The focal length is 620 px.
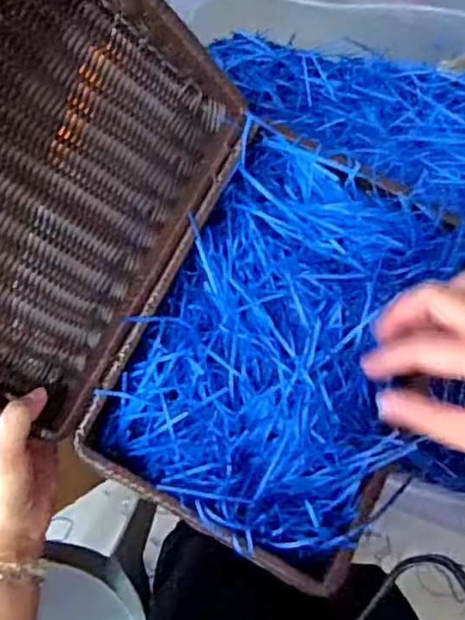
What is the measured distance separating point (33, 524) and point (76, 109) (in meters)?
0.32

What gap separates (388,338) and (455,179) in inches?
13.50

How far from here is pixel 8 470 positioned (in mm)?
436

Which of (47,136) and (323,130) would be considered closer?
(47,136)

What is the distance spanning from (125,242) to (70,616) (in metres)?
0.55

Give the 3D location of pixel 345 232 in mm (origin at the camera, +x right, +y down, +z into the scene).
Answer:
(89, -64, 514)

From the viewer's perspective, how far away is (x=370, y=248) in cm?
52.0

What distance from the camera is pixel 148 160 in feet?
1.71

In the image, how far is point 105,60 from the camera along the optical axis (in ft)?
1.55

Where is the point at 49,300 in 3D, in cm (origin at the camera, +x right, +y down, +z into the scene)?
(-15.0, -0.8, 49.6)

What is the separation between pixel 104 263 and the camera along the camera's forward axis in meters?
0.52

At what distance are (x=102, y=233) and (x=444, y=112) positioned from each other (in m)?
0.46

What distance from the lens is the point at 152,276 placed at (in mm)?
499

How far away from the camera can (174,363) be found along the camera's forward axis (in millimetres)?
493

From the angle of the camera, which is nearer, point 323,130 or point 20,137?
point 20,137

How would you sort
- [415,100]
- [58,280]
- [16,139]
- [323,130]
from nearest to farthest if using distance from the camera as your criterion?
[16,139] < [58,280] < [415,100] < [323,130]

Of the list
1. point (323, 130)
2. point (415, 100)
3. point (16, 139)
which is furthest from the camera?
point (323, 130)

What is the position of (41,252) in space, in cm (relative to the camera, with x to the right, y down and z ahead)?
(-15.3, -4.7, 48.4)

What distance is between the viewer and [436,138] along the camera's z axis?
730mm

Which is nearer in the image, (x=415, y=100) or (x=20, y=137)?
(x=20, y=137)

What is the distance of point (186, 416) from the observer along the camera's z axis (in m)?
0.49

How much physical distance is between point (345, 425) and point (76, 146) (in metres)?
0.31

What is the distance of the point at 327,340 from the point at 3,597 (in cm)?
30.4
